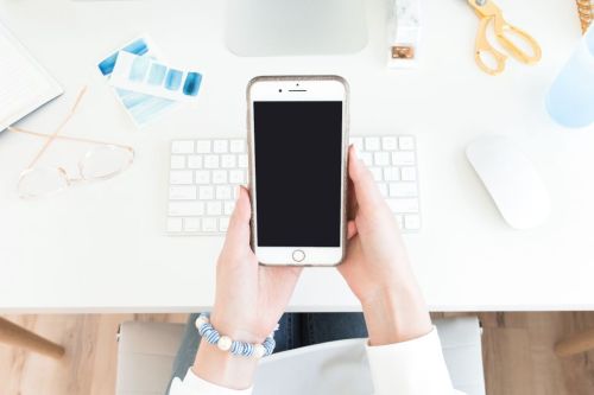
Would a 10 centimetres slot accommodate the white computer mouse widthwise? -> Yes.
From where this photo was taken, how far away is the white computer mouse? Roughly is fine. -> Around 91 centimetres.
Judging by the image, how wide do you think the blue color swatch card at x=155, y=77 is? Roughly is fine. -> Around 4 centimetres.
Between the white smartphone and the white computer mouse, which object is physically bigger? -> The white smartphone.
Measure longest side of the eyeglasses. Roughly is fine. -> Around 12 centimetres.
How long is the blue color swatch card at x=155, y=77, measured along its longest visible side? Roughly is fine. -> Around 10 centimetres.
In the real world which is larger: the white wireless keyboard or the beaded bracelet? -> The white wireless keyboard.
